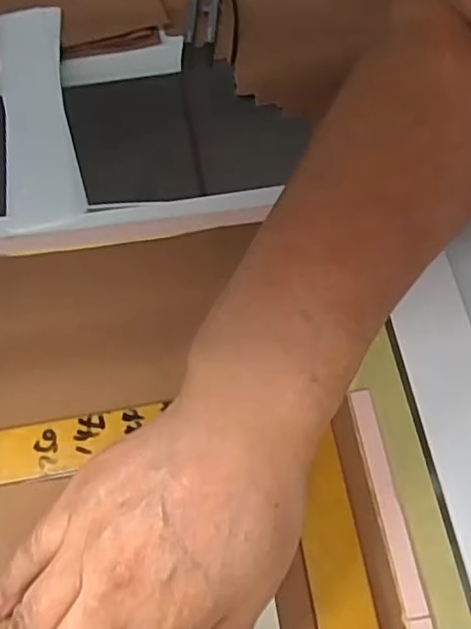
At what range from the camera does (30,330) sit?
317 millimetres

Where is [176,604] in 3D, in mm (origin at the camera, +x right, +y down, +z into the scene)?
(-21, 105, 226)

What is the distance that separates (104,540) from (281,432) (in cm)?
7.8

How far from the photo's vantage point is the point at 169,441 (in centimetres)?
24.5

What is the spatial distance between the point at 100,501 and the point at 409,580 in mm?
140

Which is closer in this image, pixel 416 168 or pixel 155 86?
pixel 416 168

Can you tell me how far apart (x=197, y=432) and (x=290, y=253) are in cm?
8.2

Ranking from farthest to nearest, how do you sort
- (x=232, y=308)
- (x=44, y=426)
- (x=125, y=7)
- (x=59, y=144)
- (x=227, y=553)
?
(x=125, y=7) > (x=59, y=144) > (x=44, y=426) > (x=232, y=308) > (x=227, y=553)

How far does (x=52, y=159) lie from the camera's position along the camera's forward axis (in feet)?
1.18

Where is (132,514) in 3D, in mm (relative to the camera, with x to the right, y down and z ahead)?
(-39, 76, 235)

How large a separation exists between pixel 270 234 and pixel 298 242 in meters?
0.01

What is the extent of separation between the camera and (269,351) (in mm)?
239

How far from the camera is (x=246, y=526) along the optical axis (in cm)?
23.4

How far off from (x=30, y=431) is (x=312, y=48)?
0.934 ft

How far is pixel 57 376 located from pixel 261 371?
12.5cm

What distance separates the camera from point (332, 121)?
27.1cm

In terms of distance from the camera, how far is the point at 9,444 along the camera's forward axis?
0.29 meters

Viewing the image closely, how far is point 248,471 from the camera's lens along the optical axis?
0.777ft

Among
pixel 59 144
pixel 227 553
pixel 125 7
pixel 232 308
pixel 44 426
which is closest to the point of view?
pixel 227 553

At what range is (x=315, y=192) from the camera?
0.26 m

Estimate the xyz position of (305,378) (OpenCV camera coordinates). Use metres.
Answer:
(0.027, 0.025, 0.240)

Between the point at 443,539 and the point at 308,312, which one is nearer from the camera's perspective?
the point at 308,312
